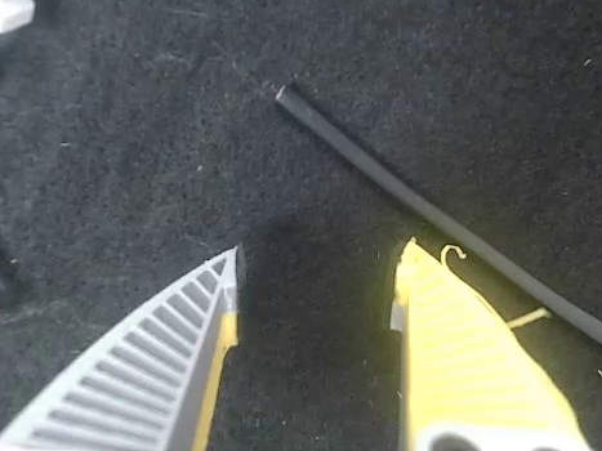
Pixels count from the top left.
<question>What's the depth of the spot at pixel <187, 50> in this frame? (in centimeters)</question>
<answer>I'd estimate 12.2 centimeters.</answer>
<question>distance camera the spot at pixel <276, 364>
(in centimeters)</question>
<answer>The spot at pixel <276, 364> sits about 14.1 centimeters away.</answer>
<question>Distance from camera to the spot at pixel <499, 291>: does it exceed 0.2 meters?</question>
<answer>no</answer>
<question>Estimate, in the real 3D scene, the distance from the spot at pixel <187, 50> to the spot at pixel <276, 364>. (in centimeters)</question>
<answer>~7.4 centimeters</answer>
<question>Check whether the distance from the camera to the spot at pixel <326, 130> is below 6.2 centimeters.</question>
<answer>no</answer>
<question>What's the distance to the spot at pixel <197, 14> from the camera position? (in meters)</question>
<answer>Roughly 0.120 meters.</answer>
